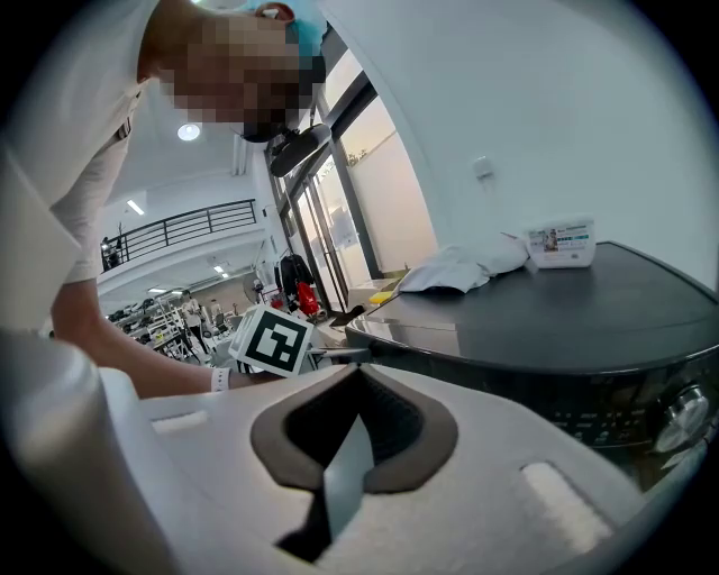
- Depth reading at the cloth seen at (455, 273) (meters)? Answer in JSON.
- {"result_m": 0.31}
- Based on this photo, what's the distance between the surface at (233, 243) and the cloth seen at (455, 273) (meters)? Answer in JSON.
- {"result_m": 5.07}
- The surface at (342, 227) to the surface at (245, 222), how far (meters)? Answer in JSON.
- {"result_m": 3.61}
- How big is the depth gap between the surface at (342, 227) and the surface at (287, 350) (meters)? Answer in JSON.
- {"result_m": 1.96}
- I'd like to know how much farther the surface at (233, 243) is than the surface at (349, 188) from where the camera is. In meters, please. Answer in JSON.
- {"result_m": 2.08}
- The surface at (245, 222) and the surface at (378, 274): which is further from the camera? Answer in JSON.
- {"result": "surface at (245, 222)"}
- Work out how far the surface at (411, 188) is from the camera's viewpoint. In meters, please. Answer in JSON.
- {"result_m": 1.26}
- If I drew a straight line from the surface at (411, 188) to the surface at (378, 274), how long would it be (meters)? Answer in JSON.
- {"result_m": 0.96}
